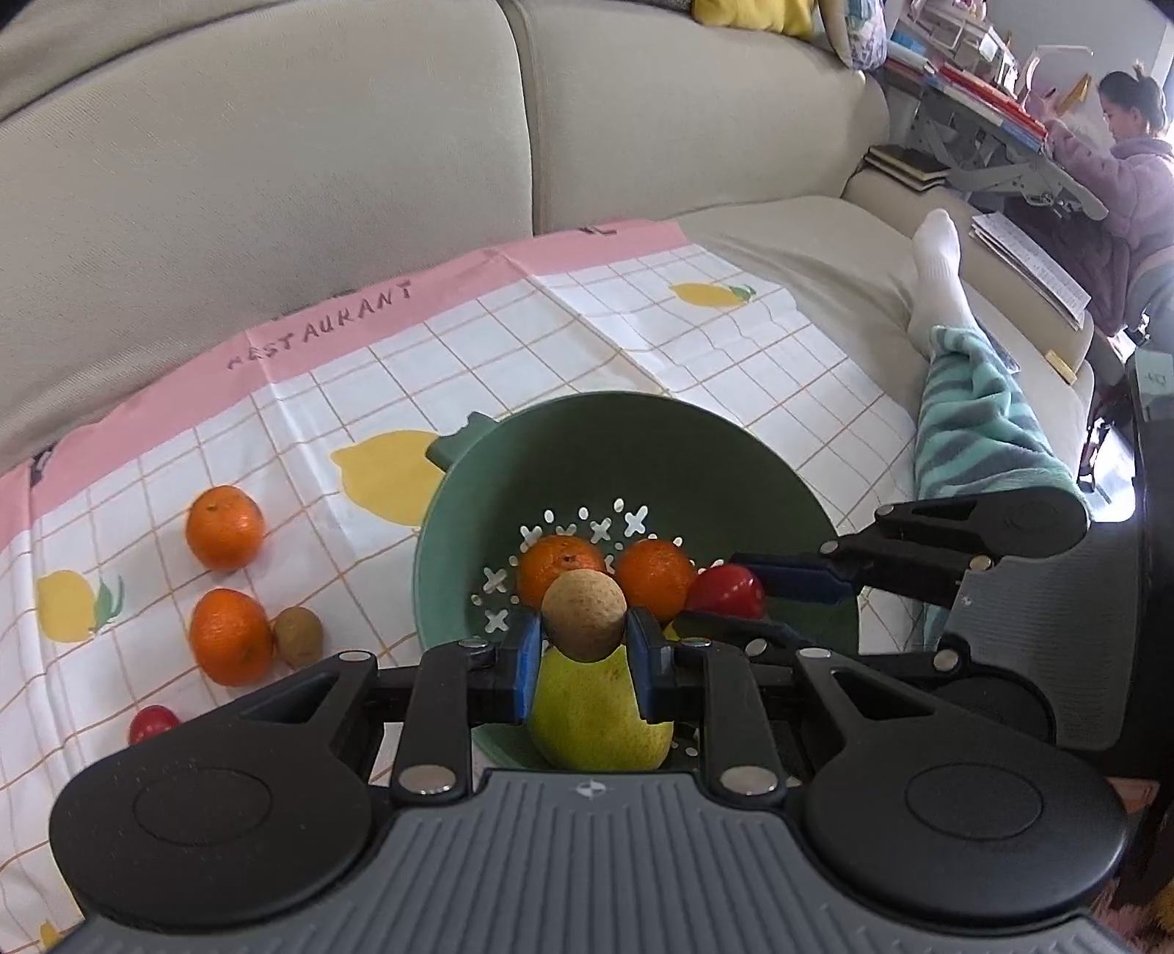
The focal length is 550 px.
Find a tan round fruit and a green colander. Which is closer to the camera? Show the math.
Tan round fruit: pixel (585, 615), depth ≈ 14.0 cm
Green colander: pixel (661, 441), depth ≈ 28.3 cm
Compare the depths: 14.0 < 28.3
Answer: tan round fruit
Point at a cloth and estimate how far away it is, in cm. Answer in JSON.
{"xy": [624, 323], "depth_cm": 43.4}
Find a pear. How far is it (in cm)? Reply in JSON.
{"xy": [599, 716], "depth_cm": 20.2}
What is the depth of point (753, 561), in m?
0.209
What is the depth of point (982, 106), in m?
0.709
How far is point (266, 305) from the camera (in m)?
0.396
